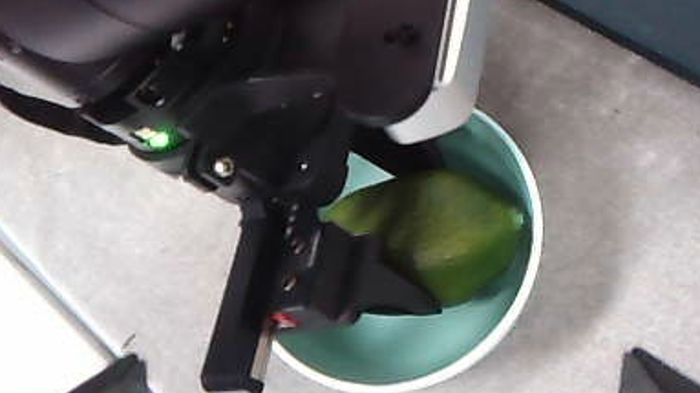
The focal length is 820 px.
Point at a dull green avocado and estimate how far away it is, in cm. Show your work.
Pixel: (448, 233)
Edge pixels: (383, 183), (501, 272)
Size in pixels = √((501 - 383)² + (272 - 183)²) = 148 px
Physical size ≈ 5.8 cm
Distance from the camera = focal length · physical size / size in pixels = 820 · 5.8 / 148 = 32.1 cm
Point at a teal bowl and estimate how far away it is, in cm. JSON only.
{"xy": [375, 355], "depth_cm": 33.0}
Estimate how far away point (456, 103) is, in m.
0.17
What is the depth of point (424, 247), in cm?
30.4
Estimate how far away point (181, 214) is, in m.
0.41
